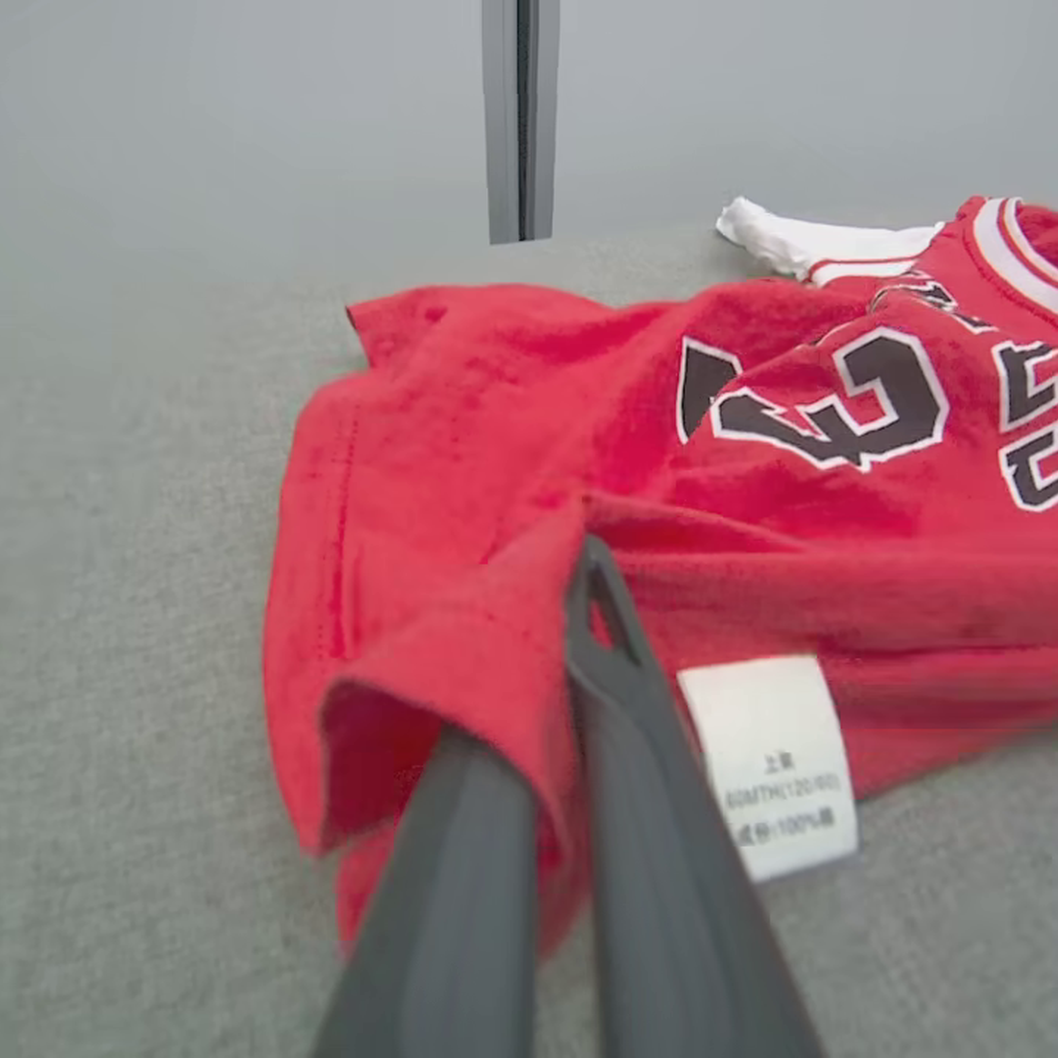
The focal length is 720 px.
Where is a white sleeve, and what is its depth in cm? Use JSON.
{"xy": [807, 247], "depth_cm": 32.9}
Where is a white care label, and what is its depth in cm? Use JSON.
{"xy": [788, 805], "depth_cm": 12.1}
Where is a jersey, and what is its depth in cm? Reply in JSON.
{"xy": [997, 479], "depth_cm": 22.1}
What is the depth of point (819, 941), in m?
0.133
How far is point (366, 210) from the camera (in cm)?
62.2
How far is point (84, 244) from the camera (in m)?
0.560
